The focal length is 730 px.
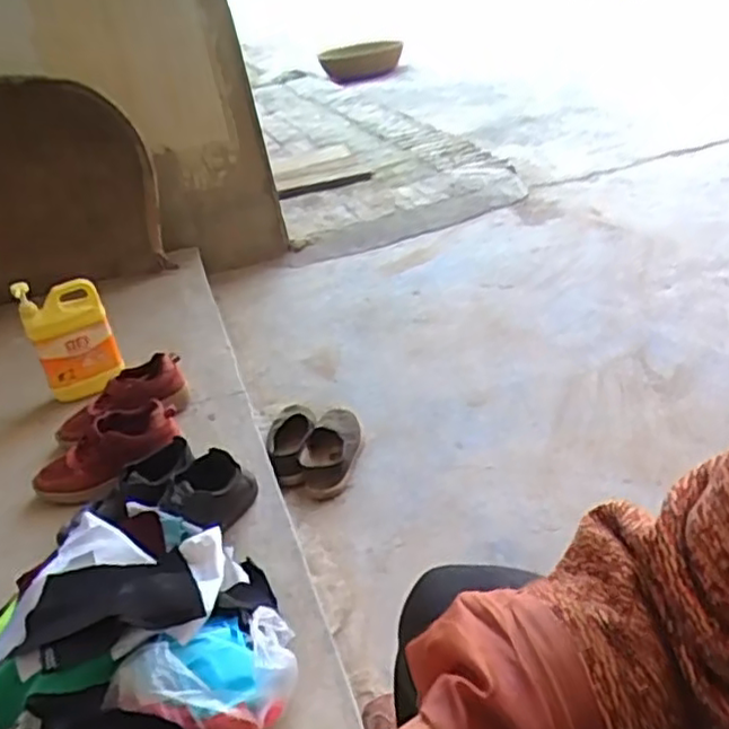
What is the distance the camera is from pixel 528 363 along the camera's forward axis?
146.4cm

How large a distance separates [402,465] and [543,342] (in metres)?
0.451

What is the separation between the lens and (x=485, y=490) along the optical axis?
46.27 inches

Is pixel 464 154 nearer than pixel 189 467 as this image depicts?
No

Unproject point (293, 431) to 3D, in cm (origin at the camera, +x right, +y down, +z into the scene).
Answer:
(-12.7, 12.1, 131.0)

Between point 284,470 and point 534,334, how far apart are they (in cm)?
63.2

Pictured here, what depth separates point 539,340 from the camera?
152.5cm

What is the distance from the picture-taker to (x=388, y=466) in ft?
4.179

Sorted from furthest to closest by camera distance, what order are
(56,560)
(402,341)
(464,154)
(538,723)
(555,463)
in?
(464,154), (402,341), (555,463), (56,560), (538,723)

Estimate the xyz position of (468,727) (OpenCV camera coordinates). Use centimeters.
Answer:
(4.6, 15.9, 31.8)

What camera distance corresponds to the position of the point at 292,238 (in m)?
2.042

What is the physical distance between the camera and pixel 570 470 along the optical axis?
119.2 centimetres

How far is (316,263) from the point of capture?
2.002m

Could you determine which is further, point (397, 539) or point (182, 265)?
point (182, 265)

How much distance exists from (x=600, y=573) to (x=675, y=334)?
1.213 m

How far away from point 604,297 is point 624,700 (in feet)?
4.576

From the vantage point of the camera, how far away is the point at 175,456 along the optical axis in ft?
3.480

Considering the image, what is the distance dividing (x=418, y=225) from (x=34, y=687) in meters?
1.629

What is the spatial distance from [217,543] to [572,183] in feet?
5.951

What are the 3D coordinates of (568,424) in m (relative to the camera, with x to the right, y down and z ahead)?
(0.358, 0.106, 1.279)

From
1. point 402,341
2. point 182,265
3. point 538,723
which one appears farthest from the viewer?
point 182,265

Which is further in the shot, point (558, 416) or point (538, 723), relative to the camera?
point (558, 416)

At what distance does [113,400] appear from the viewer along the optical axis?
1.195 m
